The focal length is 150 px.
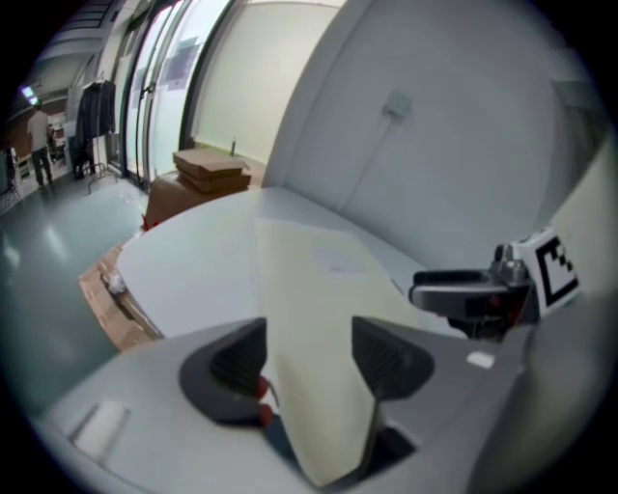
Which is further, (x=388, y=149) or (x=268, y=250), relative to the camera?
(x=388, y=149)

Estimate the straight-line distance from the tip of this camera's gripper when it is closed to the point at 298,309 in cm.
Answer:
4.9

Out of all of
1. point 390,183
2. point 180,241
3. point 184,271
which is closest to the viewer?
point 184,271

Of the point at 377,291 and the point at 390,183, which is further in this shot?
the point at 390,183

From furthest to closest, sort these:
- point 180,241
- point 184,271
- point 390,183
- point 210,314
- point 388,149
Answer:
point 390,183 > point 388,149 > point 180,241 > point 184,271 > point 210,314

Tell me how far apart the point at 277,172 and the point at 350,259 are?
1.650ft

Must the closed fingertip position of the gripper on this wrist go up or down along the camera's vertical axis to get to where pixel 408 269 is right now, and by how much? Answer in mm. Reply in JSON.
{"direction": "down", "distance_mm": 33}

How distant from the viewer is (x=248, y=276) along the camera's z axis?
0.219 metres

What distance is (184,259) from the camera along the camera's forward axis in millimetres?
191

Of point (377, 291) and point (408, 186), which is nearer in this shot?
point (377, 291)

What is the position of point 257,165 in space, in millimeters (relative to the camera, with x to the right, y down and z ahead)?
(-356, -557, 892)

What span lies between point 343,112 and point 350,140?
11.0cm

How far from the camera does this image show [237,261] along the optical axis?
23.1cm

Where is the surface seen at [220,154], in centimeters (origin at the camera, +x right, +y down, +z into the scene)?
(-36.5, -37.8, 48.7)

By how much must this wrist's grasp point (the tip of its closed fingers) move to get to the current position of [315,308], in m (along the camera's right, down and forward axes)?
(-0.001, 0.017, 0.049)

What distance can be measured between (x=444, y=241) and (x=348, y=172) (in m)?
0.575

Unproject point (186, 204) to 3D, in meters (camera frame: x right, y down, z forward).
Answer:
(-0.420, -0.146, 0.403)

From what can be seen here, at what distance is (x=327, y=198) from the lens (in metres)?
0.604

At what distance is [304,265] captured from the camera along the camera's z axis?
20.4 cm

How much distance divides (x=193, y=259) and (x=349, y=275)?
251mm

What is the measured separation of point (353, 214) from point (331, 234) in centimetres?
36.3

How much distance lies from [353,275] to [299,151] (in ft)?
1.743

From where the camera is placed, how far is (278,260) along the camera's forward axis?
0.634 ft

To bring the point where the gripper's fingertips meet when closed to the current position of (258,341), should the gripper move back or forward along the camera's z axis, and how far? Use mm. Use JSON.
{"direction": "back", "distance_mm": 34}

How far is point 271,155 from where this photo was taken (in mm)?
532

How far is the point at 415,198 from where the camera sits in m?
0.510

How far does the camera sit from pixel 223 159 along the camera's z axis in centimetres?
45.3
